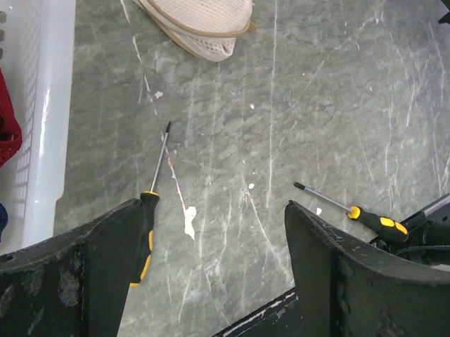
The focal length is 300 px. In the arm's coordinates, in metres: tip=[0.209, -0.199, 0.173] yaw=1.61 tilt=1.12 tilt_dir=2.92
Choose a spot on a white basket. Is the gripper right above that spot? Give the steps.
White basket: at (18, 17)
Spot straight below the gripper: (138, 211)
Error right in the picture ≈ -0.112 m
Error up in the picture ≈ 0.155 m
Picture right, in the arm's axes = (cos(yaw), sin(yaw)) = (cos(1.61), sin(1.61)) = (-0.039, 0.999)
Picture up, in the arm's axes = (-sin(yaw), cos(yaw)) = (-0.999, -0.039)
Move = error right · picture right + error up · picture up = -0.112 · (-0.039, 0.999) + 0.155 · (-0.999, -0.039) = (-0.150, -0.118) m
Goal = tip + move = (0.209, -0.199) + (-0.150, -0.118) = (0.059, -0.317) m
Length of the move = √((-0.150)² + (-0.118)²) = 0.191 m
Lined up (within 0.02 m)? 0.191 ≥ 0.02, so no
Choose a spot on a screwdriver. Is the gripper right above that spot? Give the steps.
Screwdriver: at (389, 228)
Spot straight below the gripper: (138, 211)
Error right in the picture ≈ 0.333 m
Error up in the picture ≈ -0.016 m
Picture right, in the arm's axes = (cos(yaw), sin(yaw)) = (cos(1.61), sin(1.61)) = (-0.039, 0.999)
Picture up, in the arm's axes = (-sin(yaw), cos(yaw)) = (-0.999, -0.039)
Move = error right · picture right + error up · picture up = 0.333 · (-0.039, 0.999) + (-0.016) · (-0.999, -0.039) = (0.003, 0.333) m
Goal = tip + move = (0.209, -0.199) + (0.003, 0.333) = (0.212, 0.134) m
Length of the move = √(0.003² + 0.333²) = 0.333 m
Lined up (within 0.02 m)? 0.333 ≥ 0.02, so no
